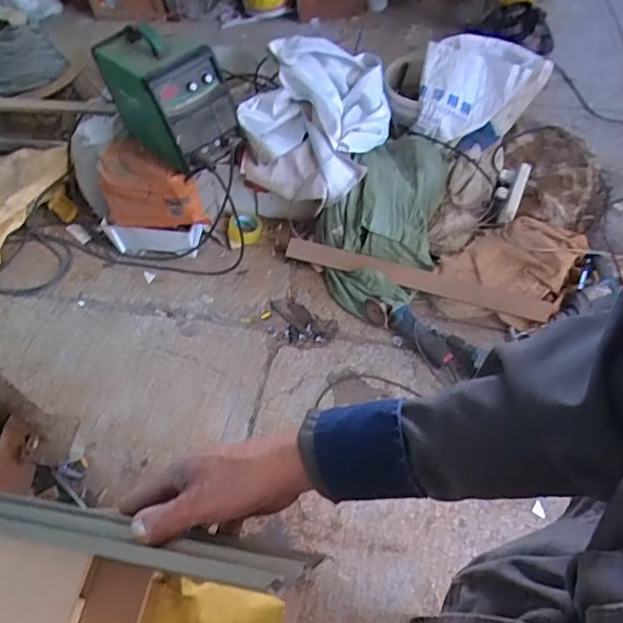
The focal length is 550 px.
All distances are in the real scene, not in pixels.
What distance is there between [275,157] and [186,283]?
1.670 ft

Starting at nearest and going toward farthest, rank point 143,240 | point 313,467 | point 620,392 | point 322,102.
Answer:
point 620,392 → point 313,467 → point 322,102 → point 143,240

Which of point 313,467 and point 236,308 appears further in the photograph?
point 236,308

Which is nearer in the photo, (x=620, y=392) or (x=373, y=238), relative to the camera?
(x=620, y=392)

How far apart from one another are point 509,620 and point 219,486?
0.24m

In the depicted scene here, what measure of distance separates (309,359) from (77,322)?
75.1cm

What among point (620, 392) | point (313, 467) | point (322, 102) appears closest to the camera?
point (620, 392)

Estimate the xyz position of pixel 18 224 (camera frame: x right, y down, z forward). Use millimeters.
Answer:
(-999, -296, 1857)

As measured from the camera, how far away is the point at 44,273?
1867mm

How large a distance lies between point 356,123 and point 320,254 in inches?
16.11

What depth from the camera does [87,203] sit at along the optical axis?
1947 mm

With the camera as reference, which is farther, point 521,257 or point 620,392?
point 521,257

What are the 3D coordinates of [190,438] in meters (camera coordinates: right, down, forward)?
(-0.327, 0.342, 1.469)

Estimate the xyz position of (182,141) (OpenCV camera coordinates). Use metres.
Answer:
(-0.353, -0.462, 1.485)

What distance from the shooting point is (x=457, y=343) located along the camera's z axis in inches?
61.99

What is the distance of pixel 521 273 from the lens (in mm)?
1649

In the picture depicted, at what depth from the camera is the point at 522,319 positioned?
5.409ft

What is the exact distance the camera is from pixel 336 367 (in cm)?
160.2

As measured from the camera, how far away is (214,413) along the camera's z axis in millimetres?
1551

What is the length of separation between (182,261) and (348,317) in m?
0.61

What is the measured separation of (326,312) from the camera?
1.71 m

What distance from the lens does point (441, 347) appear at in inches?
62.31

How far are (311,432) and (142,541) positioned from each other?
14.0 centimetres
